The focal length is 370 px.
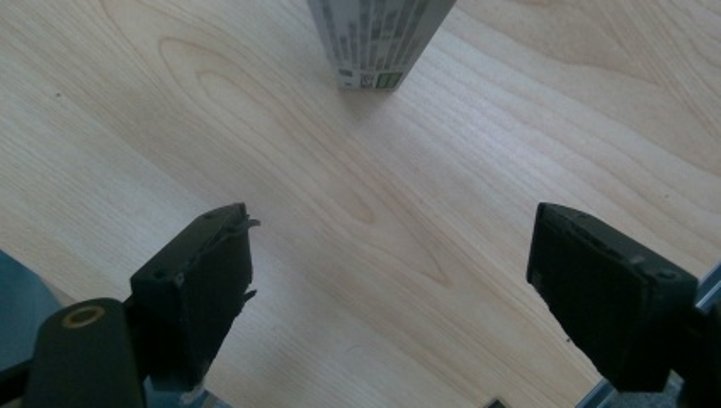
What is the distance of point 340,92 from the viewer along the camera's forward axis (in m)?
0.167

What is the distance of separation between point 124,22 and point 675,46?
0.247m

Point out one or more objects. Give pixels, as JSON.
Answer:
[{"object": "box", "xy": [380, 39]}]

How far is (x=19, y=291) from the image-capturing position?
0.580ft

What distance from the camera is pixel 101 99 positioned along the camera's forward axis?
165 mm

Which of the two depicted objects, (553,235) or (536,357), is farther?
(536,357)

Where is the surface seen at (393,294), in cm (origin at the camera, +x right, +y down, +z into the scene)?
(1.7, 4.5, 18.2)

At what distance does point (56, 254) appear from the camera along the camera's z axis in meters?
0.174

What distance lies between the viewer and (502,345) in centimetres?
18.8

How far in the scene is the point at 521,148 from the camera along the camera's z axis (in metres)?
0.173

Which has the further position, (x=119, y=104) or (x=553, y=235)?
(x=119, y=104)

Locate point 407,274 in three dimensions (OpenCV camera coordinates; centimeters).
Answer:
(2.3, 3.5, 18.1)

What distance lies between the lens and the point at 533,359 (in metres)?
0.190

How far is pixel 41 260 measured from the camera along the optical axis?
17.5 cm

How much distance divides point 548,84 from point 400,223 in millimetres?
93

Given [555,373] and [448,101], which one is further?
[555,373]

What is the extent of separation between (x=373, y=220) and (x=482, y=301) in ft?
0.226
